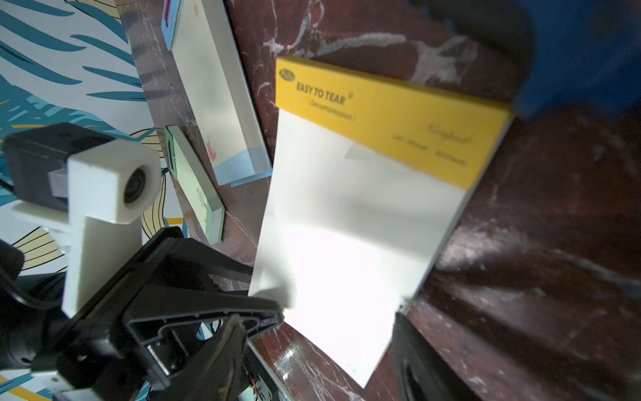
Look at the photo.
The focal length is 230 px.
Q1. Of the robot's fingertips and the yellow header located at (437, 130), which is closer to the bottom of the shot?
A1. the robot's fingertips

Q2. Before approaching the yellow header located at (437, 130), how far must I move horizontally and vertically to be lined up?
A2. right by 37 mm, up by 74 mm

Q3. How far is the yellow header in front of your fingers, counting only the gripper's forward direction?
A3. approximately 9 mm

